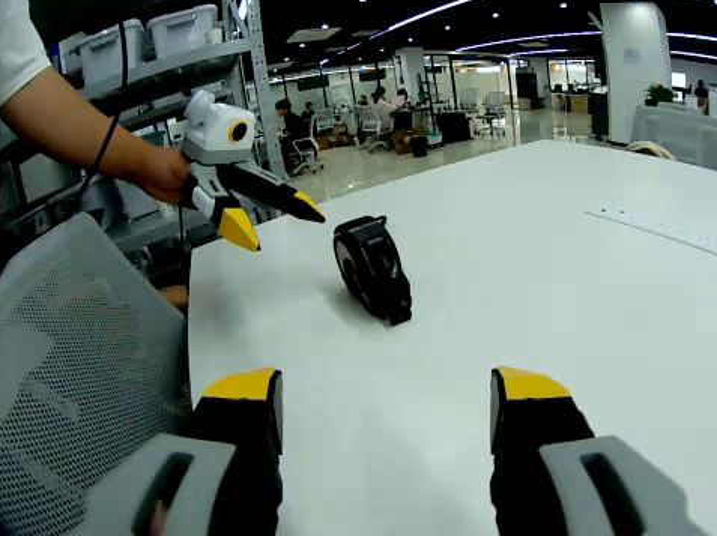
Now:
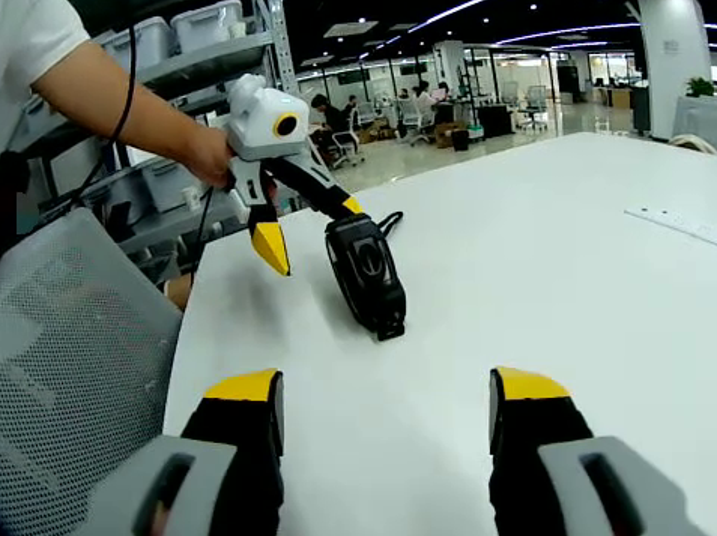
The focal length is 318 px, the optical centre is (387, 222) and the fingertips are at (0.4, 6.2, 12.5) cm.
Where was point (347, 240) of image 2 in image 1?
[361, 239]
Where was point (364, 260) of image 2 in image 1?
[378, 256]
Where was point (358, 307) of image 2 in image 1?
[370, 298]
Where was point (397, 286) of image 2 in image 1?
[402, 278]
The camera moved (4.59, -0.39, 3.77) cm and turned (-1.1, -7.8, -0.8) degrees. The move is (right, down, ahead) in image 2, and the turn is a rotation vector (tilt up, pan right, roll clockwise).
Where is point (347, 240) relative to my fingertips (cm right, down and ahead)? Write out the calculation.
Match in image 1: (361, 239)
Lens distortion: small
Corrected for the turn = (361, 239) rotated by (1.1, 7.8, 0.8) degrees = (404, 233)
Parallax in x = 404 − 347 = 57 px
Pixels from centre = 404 − 387 = 17 px
Depth = (focal length × move right − pixels from centre × move ahead) ÷ parallax = (318 × 4.59 − 17 × 3.77) ÷ 57 = (1459.62 − 64.09) ÷ 57 = 1395.53 ÷ 57 = 24.5 cm
Right of the camera = (x − centre x) × depth ÷ focal length = (347 − 387) × 24.5 ÷ 318 = -3.1 cm
Down from the camera = (y − centre y) × depth ÷ focal length = (240 − 222) × 24.5 ÷ 318 = 1.4 cm
From the fingertips = (right, down, depth) − fingertips = (-3.1, 1.4, 24.5) − (0.4, 6.2, 12.5) = (-3.5, -4.8, 12.0) cm
Between the fingers? no
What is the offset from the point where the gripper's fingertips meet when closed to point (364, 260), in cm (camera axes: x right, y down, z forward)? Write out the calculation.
Match in image 1: (378, 256)
Lens distortion: small
Corrected for the turn = (378, 256) rotated by (1.1, 7.8, 0.8) degrees = (421, 250)
Parallax in x = 421 − 364 = 57 px
Pixels from centre = 421 − 387 = 34 px
Depth = (focal length × move right − pixels from centre × move ahead) ÷ parallax = (318 × 4.59 − 34 × 3.77) ÷ 57 = (1459.62 − 128.18) ÷ 57 = 1331.44 ÷ 57 = 23.4 cm
Right of the camera = (x − centre x) × depth ÷ focal length = (364 − 387) × 23.4 ÷ 318 = -1.7 cm
Down from the camera = (y − centre y) × depth ÷ focal length = (260 − 222) × 23.4 ÷ 318 = 2.8 cm
From the fingertips = (right, down, depth) − fingertips = (-1.7, 2.8, 23.4) − (0.4, 6.2, 12.5) = (-2.1, -3.4, 10.9) cm
Between the fingers? no
